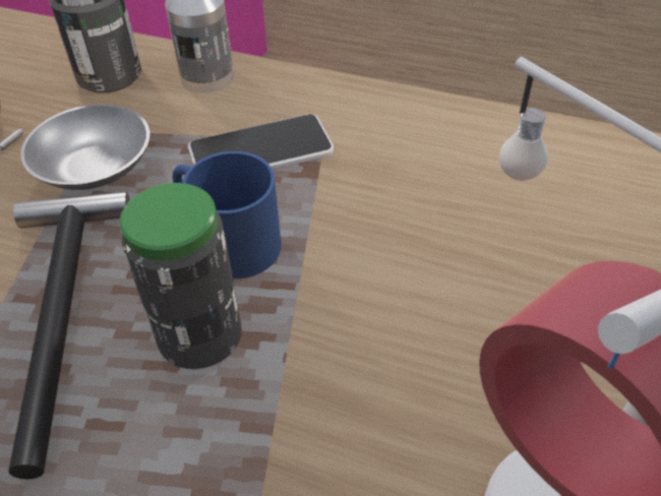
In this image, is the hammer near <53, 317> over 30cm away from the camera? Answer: yes
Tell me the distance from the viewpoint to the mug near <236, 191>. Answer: Depth: 67.3cm.
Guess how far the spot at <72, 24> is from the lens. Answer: 78.4cm or so.
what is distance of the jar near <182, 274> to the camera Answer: 48.6cm.
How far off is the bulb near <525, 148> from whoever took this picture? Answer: It's roughly 33.8cm from the lens.
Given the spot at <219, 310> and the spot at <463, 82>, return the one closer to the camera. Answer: The spot at <219, 310> sits closer.
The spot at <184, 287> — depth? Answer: I'd estimate 49.7cm.
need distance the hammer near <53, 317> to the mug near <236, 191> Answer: ~20.4cm
